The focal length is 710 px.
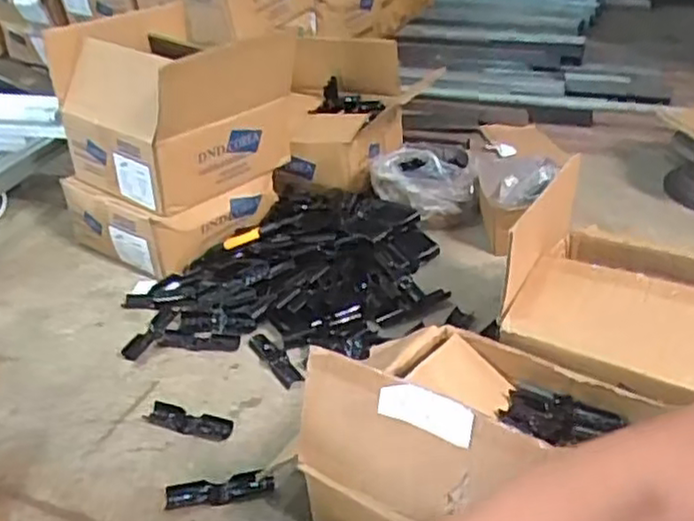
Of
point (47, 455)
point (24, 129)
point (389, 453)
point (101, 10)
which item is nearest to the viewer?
point (389, 453)

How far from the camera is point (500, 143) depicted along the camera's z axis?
5.535 ft

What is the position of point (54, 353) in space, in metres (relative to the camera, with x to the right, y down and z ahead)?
(-0.453, 0.145, 1.129)

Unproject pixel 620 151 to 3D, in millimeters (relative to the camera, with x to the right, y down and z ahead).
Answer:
(634, -254, 1626)

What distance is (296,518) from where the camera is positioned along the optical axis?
0.89 m

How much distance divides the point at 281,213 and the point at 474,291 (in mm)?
471

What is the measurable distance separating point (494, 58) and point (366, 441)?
1706 millimetres

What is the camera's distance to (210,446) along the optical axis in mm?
946

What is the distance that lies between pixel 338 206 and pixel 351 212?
0.087 ft

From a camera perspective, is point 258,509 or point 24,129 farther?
point 24,129

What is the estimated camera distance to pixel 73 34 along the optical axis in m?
1.23

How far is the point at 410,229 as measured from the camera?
1.31 m

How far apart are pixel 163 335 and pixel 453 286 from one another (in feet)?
1.55

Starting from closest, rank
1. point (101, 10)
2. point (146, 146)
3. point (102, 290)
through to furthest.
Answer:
point (146, 146)
point (102, 290)
point (101, 10)

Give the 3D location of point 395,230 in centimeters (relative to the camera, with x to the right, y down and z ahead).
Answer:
(8.7, -5.3, 127.8)

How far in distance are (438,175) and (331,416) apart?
753 millimetres

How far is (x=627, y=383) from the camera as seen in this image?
2.635 feet

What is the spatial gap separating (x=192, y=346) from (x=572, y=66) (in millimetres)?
1467

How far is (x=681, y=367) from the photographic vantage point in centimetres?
79.1

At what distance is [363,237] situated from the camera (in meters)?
1.25

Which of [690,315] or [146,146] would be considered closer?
[690,315]

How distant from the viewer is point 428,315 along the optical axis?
3.708 ft

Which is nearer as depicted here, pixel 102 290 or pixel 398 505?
pixel 398 505
